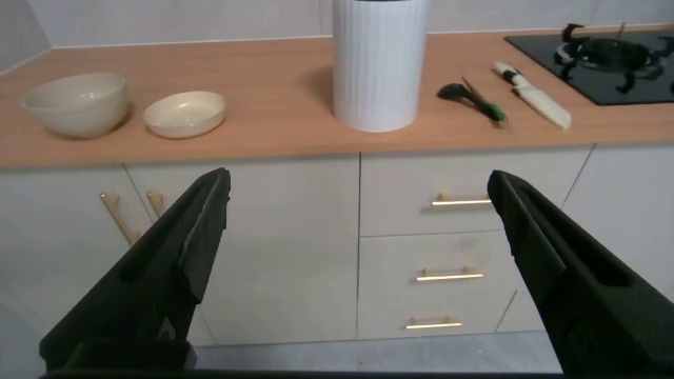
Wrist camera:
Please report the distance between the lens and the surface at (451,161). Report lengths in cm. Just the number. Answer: 55.8
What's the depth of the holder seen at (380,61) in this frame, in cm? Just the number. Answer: 46.3
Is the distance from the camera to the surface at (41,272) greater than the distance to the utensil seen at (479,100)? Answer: yes
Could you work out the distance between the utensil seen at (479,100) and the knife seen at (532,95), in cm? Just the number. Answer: 11.2
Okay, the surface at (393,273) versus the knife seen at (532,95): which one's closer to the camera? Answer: knife seen at (532,95)
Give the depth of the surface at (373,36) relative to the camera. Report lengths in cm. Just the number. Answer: 44.4
